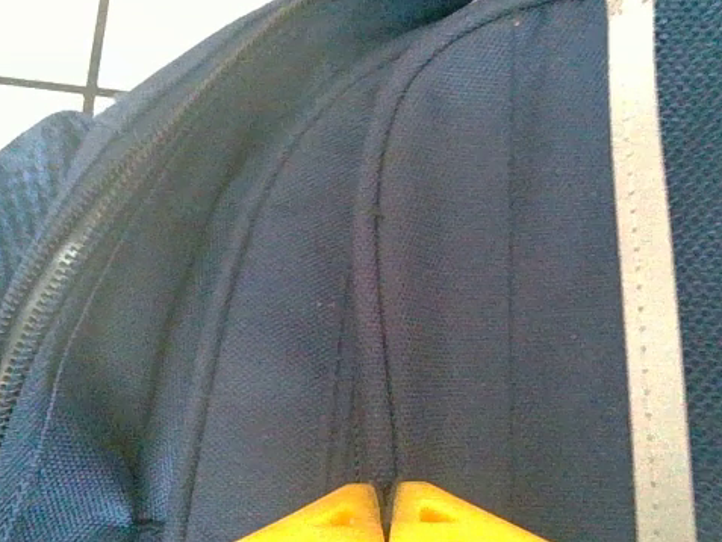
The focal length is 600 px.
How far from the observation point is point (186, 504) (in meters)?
0.114

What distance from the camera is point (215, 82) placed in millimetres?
121

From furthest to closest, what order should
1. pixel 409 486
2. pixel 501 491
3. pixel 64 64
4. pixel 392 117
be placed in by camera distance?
pixel 64 64 → pixel 392 117 → pixel 501 491 → pixel 409 486

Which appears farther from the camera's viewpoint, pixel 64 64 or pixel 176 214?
pixel 64 64

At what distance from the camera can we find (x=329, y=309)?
12.1cm

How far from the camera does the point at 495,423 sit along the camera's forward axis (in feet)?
0.362

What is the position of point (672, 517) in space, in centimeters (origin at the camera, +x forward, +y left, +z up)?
(10.0, -5.4, -4.3)

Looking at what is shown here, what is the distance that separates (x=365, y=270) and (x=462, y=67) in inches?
1.92

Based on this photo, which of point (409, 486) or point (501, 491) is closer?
point (409, 486)

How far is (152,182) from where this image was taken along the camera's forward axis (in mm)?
118

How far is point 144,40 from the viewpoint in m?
0.200

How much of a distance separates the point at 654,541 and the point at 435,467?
4.0 cm

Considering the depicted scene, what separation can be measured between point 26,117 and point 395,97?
0.434 feet

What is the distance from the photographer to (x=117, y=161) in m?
0.115

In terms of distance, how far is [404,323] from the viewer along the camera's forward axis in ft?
0.381

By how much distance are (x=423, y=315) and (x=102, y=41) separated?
15.2cm

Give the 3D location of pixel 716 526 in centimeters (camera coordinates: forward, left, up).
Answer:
(9.8, -6.1, -4.3)

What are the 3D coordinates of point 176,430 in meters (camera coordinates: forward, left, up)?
(0.119, 0.037, -0.032)

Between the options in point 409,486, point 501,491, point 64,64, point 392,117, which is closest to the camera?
point 409,486

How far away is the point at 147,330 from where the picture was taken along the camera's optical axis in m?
0.121

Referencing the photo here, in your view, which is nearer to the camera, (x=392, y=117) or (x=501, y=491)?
(x=501, y=491)

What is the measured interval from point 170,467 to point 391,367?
0.049 metres

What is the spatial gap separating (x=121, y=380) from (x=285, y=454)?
36 mm
